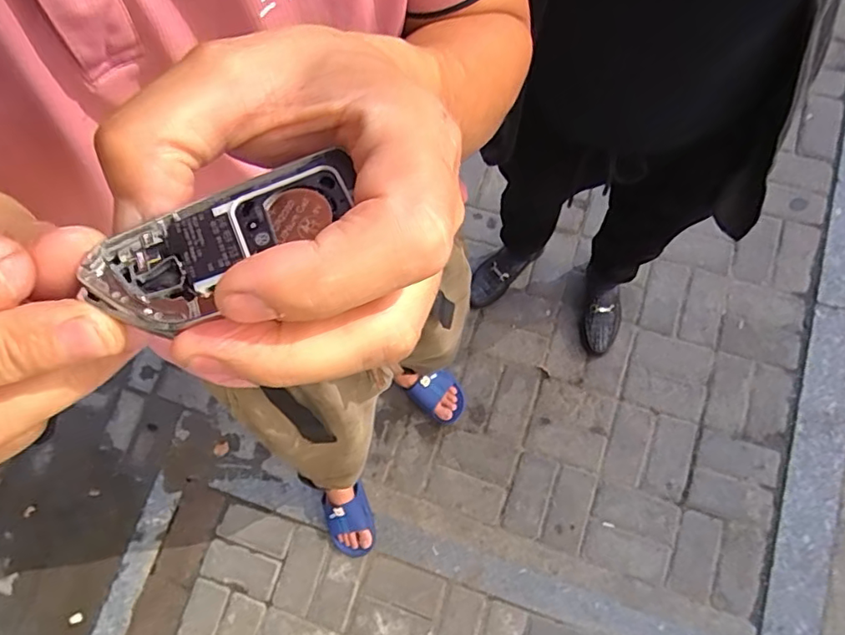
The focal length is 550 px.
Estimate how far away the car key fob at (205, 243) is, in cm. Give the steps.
Edges: (83, 296), (355, 180)
Physical size ~ 7.4 cm
Apparent size = sqrt((355 - 83)**2 + (296 - 180)**2) = 296 px
Distance = focal length * physical size / apparent size = 550 * 7.4 / 296 = 13.8 cm
